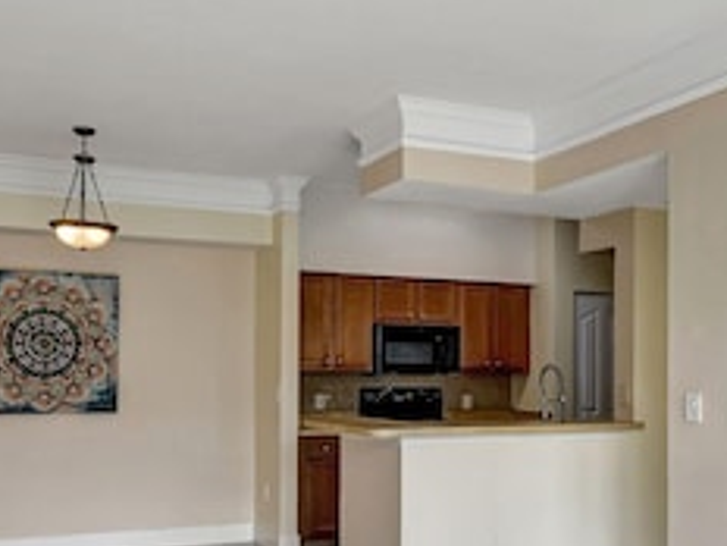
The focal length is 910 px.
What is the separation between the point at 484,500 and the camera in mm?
4714

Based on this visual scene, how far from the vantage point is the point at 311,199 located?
289 inches

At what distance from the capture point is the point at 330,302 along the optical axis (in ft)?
23.7

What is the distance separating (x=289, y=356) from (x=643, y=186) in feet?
9.15

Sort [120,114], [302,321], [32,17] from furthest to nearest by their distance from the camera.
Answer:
[302,321], [120,114], [32,17]

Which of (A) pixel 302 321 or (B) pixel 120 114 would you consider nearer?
(B) pixel 120 114

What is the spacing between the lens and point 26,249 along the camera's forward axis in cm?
632

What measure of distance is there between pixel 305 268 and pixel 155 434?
174cm

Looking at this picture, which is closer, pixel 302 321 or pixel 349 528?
pixel 349 528

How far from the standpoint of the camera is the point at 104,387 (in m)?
6.44

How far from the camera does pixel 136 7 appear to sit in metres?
3.54

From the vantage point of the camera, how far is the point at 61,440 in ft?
20.8

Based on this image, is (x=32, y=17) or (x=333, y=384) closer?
(x=32, y=17)

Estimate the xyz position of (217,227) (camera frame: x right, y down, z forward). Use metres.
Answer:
(-1.02, -0.30, 6.51)

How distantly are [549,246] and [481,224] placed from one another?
25.0 inches

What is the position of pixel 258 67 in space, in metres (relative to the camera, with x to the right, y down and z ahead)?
(-0.46, -0.90, 4.18)

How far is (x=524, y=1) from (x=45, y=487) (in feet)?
15.4

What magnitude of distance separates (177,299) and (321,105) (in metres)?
2.53

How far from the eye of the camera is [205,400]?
266 inches

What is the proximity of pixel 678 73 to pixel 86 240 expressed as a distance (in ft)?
10.8

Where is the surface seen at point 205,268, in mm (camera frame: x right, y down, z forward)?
(-1169, -12, 6858)

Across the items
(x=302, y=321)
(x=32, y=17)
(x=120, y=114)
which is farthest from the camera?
(x=302, y=321)

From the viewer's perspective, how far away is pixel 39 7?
11.7 feet
